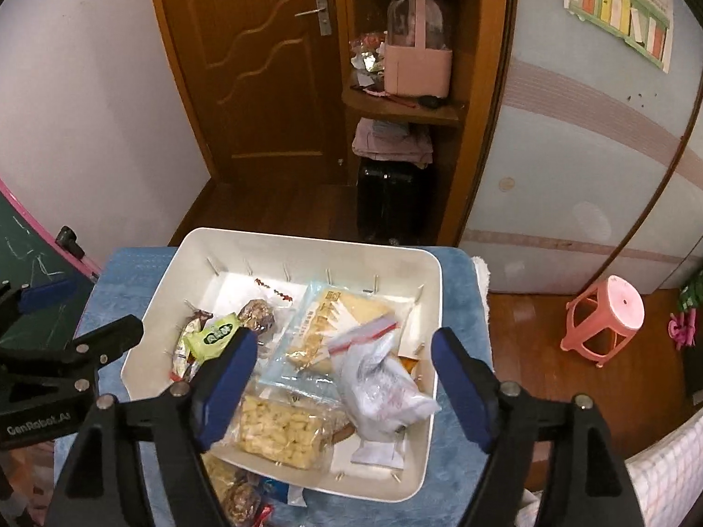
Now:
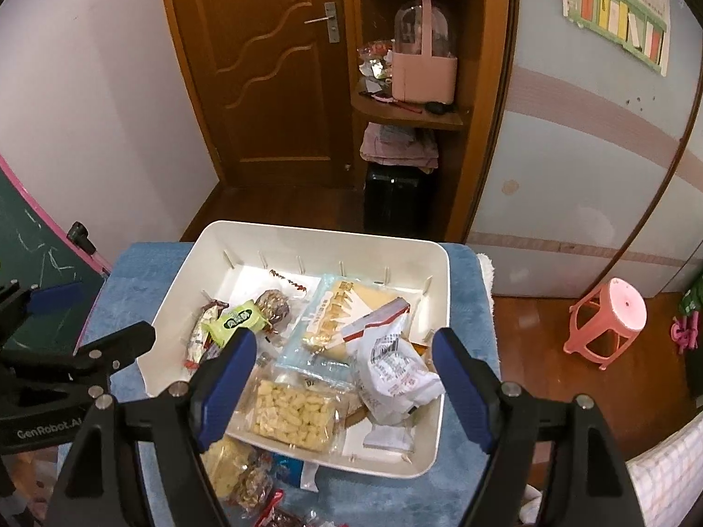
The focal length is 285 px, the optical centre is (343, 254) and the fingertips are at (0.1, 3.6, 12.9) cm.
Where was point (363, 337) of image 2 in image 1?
[349, 353]
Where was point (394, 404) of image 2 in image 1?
[382, 423]
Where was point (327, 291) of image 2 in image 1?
[313, 301]
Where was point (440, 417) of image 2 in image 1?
[430, 436]
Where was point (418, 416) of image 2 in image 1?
[407, 434]
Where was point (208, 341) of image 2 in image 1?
[190, 356]
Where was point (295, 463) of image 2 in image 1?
[280, 484]
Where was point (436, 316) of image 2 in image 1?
[428, 326]
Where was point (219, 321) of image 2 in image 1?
[200, 334]
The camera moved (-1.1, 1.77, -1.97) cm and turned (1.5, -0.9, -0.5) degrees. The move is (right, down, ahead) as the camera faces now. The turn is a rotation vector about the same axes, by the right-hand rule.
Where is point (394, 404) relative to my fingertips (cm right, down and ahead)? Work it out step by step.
Same point in image 1: (382, 423)
Lens distortion: too large to triangulate
Depth ≈ 21.5 cm
Right of the camera ≈ 4.3 cm
Down from the camera ≈ 12.7 cm
From the fingertips = (right, down, depth) − fingertips = (4.3, 12.7, 21.5) − (0.1, 3.6, 12.9) = (4.2, 9.1, 8.6) cm
Between the fingers? no
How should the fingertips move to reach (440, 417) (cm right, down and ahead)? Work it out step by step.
Same point in image 1: (430, 436)
Lens distortion: too large to triangulate
Depth ≈ 19.5 cm
Right of the camera ≈ 7.9 cm
Down from the camera ≈ 13.3 cm
From the fingertips = (right, down, depth) − fingertips = (7.9, 13.3, 19.5) − (0.1, 3.6, 12.9) = (7.8, 9.7, 6.6) cm
Between the fingers? no
